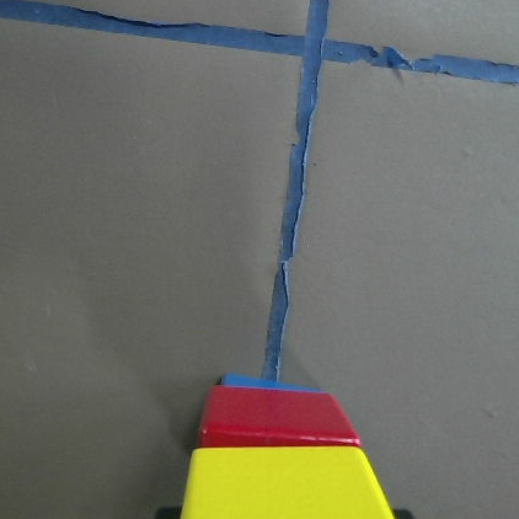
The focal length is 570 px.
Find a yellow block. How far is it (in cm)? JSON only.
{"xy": [241, 485], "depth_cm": 14.9}
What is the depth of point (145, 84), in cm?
27.7
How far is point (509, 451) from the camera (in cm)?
27.8
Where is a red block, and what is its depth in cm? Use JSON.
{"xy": [241, 417], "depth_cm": 18.8}
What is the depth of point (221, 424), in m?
0.18
